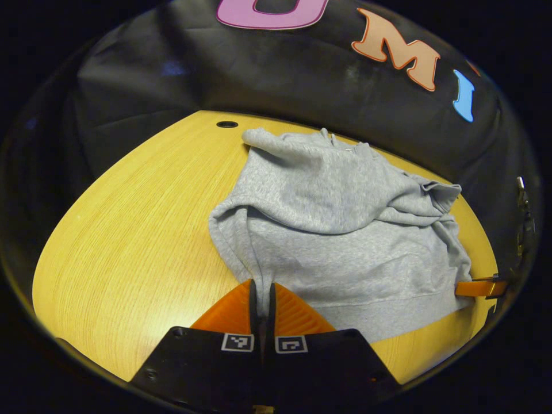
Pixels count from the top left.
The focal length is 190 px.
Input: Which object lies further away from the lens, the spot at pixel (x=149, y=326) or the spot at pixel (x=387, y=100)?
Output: The spot at pixel (x=387, y=100).
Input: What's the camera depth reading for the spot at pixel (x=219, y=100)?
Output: About 41.8 centimeters.
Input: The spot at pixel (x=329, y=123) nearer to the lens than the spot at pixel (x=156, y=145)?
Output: No.
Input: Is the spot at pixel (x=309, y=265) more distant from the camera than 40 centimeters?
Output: No.
